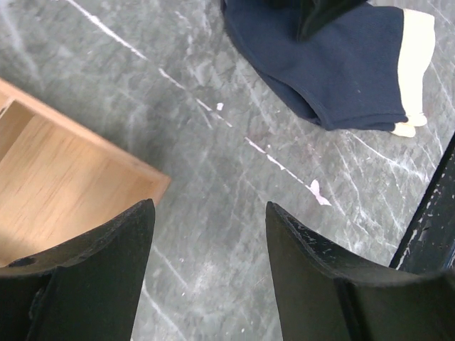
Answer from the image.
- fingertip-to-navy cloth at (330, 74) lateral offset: 4.4 inches right
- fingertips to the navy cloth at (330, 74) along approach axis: 7.4 inches
